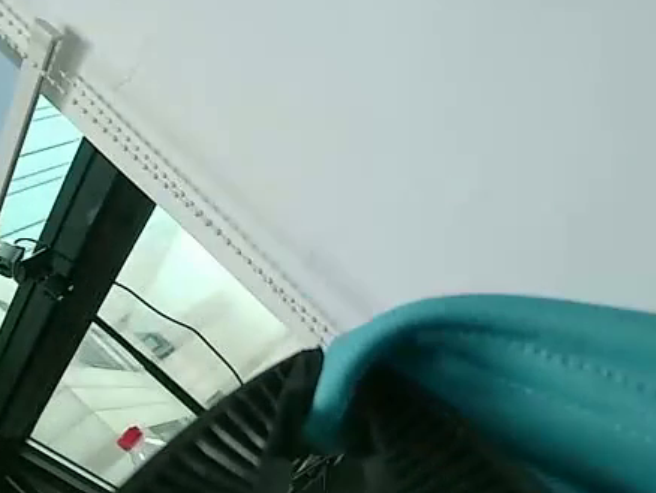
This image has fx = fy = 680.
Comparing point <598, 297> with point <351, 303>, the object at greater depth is point <351, 303>.
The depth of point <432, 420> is eleven centimetres.
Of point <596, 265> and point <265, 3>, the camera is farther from point <265, 3>.
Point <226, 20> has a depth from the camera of forty-five centimetres.
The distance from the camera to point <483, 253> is forty centimetres.
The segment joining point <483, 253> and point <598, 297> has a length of seven centimetres.
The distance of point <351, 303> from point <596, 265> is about fifteen centimetres.
